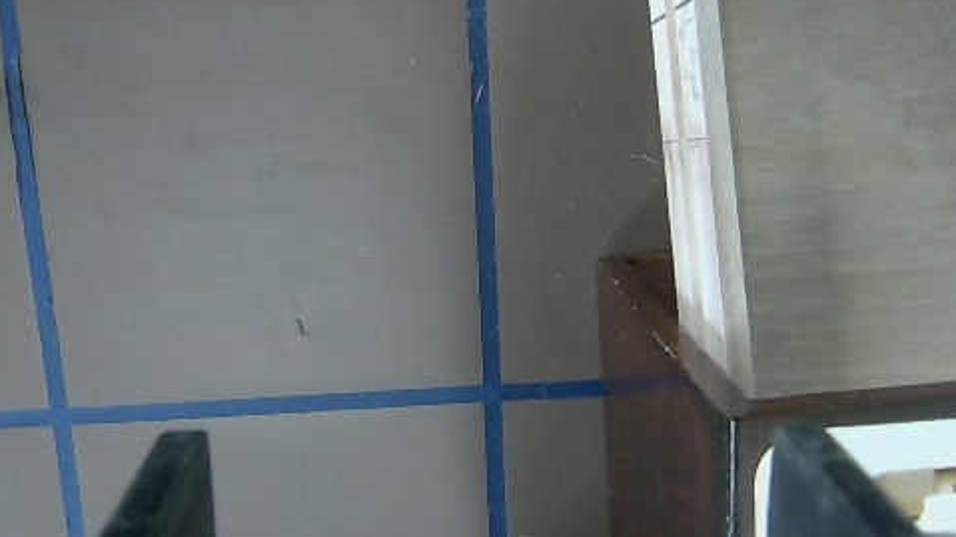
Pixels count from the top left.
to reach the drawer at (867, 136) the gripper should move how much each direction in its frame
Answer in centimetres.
15.8 centimeters to the right, then 2.4 centimeters up, then 22.0 centimeters forward

